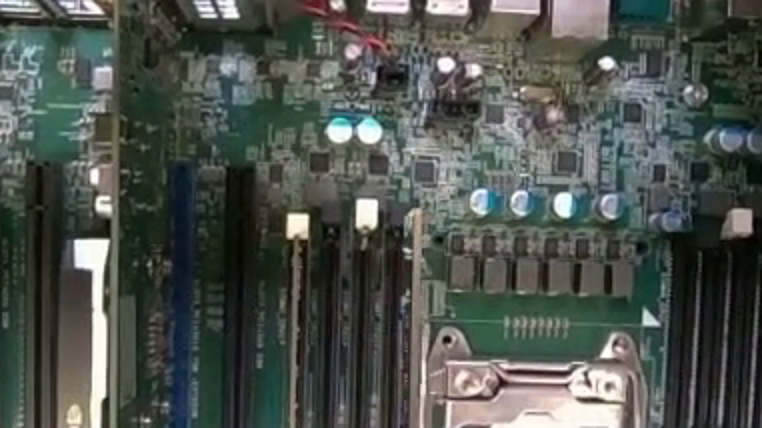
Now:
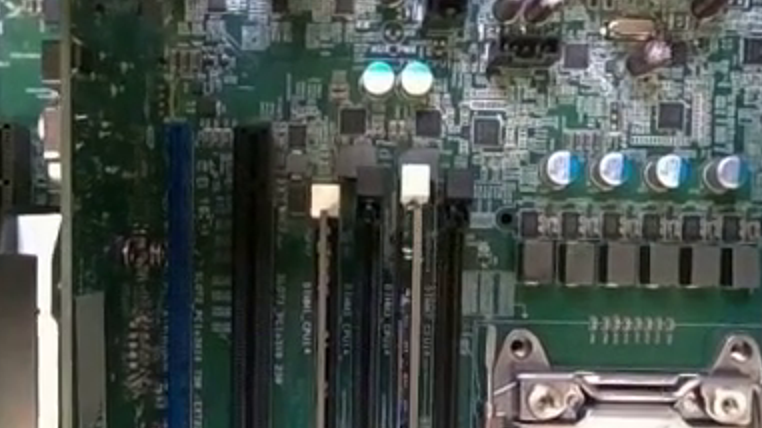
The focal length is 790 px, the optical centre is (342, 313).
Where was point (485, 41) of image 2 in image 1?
[423, 101]
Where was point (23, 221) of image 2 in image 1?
[78, 243]
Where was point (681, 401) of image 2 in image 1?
[573, 383]
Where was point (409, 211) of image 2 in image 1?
[362, 234]
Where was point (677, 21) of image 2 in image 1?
[572, 88]
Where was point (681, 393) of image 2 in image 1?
[573, 376]
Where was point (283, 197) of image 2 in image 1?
[264, 221]
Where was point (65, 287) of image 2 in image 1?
[112, 293]
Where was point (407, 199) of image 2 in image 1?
[360, 225]
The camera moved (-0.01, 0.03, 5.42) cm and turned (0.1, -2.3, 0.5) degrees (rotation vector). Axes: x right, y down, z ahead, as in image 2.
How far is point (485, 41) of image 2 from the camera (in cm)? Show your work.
In image 1: (423, 101)
Lens distortion: small
Corrected for the turn = (423, 101) rotated by (-0.1, 2.3, -0.5) degrees = (453, 101)
Shift in y = 101 - 41 = 60 px
Pixels from centre = 101 - 313 = -212 px
Depth = (focal length * move down - pixels from centre * move ahead) / shift = (790 * 0.03 - (-212) * 5.42) / 60 = (23.7 - (-1149.04)) / 60 = 1172.74 / 60 = 19.5 cm
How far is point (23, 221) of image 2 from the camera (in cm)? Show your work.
In image 1: (78, 243)
Lens distortion: small
Corrected for the turn = (78, 243) rotated by (-0.1, 2.3, -0.5) degrees = (112, 247)
Shift in x = 112 - 23 = 89 px
Pixels from centre = 112 - 342 = -230 px
Depth = (focal length * move right - pixels from centre * move ahead) / shift = (790 * (-0.01) - (-230) * 5.42) / 89 = (-7.9 - (-1246.6)) / 89 = 1238.7 / 89 = 13.9 cm
